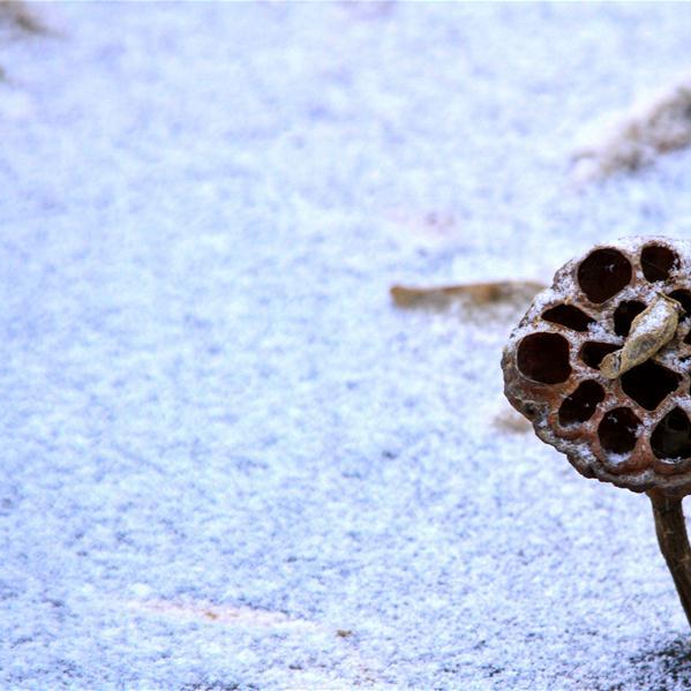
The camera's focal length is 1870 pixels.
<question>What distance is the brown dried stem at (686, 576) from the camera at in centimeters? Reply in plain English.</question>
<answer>The distance from the camera to the brown dried stem at (686, 576) is 57.8 cm.</answer>
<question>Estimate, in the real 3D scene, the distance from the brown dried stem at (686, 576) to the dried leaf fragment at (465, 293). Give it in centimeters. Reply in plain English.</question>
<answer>The Euclidean distance from the brown dried stem at (686, 576) to the dried leaf fragment at (465, 293) measures 20.8 cm.</answer>
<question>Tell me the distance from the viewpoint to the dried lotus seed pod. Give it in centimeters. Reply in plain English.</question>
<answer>From the viewpoint of this photo, the dried lotus seed pod is 55.3 cm away.</answer>
